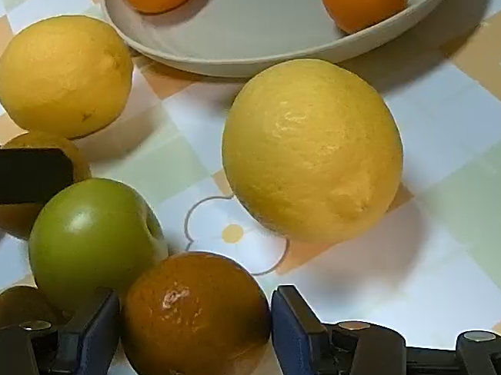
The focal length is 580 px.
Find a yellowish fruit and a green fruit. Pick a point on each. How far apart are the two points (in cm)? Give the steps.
Yellowish fruit: pixel (308, 140), depth ≈ 15.8 cm
Green fruit: pixel (95, 237), depth ≈ 15.2 cm
Difference across the image ≈ 6.4 cm
Depth difference = 15.8 − 15.2 = 0.6 cm
Distance = √(difference across the image² + depth difference²) = √(6.4² + 0.6²) = 6.4 cm
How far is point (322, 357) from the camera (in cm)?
9.9
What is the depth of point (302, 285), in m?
0.188
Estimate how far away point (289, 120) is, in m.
0.162
